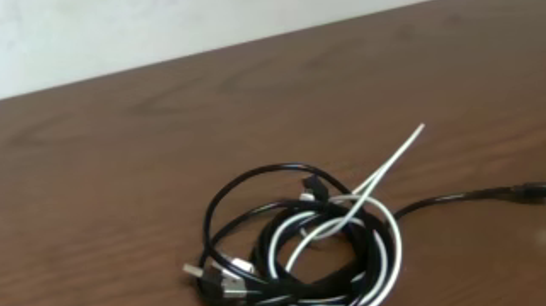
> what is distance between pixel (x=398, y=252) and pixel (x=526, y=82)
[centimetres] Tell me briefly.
The distance of pixel (x=398, y=252) from pixel (x=526, y=82) is about 34.5 centimetres.
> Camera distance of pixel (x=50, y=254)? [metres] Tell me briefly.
Pixel (x=50, y=254) sits 0.369 metres from the camera.
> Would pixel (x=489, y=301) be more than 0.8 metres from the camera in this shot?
no
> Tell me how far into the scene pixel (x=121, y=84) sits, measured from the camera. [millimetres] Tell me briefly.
Pixel (x=121, y=84) has a depth from the camera of 592 millimetres.
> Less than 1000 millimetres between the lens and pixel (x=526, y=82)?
yes
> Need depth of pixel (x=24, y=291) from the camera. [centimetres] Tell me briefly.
The z-distance from the camera to pixel (x=24, y=291) is 34.1 centimetres.
